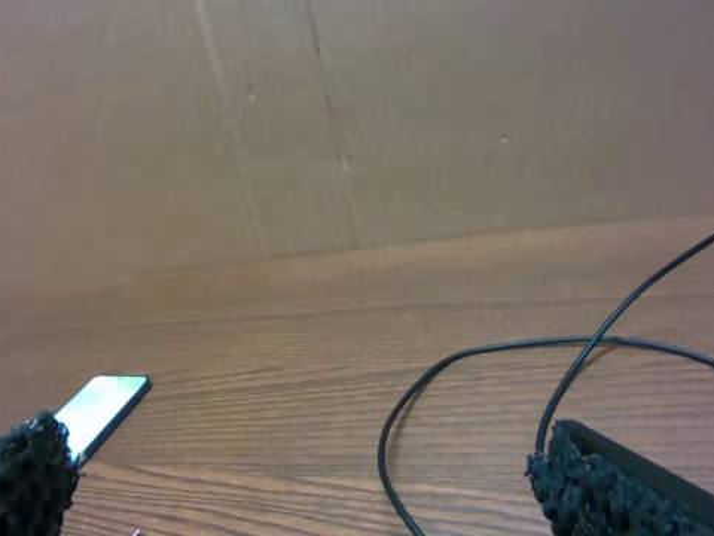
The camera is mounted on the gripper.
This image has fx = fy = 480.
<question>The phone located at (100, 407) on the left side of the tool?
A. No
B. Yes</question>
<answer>B</answer>
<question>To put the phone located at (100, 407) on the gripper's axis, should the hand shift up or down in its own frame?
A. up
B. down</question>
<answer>B</answer>
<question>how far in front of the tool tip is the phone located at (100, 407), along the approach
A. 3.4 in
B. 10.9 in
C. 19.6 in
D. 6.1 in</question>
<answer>B</answer>
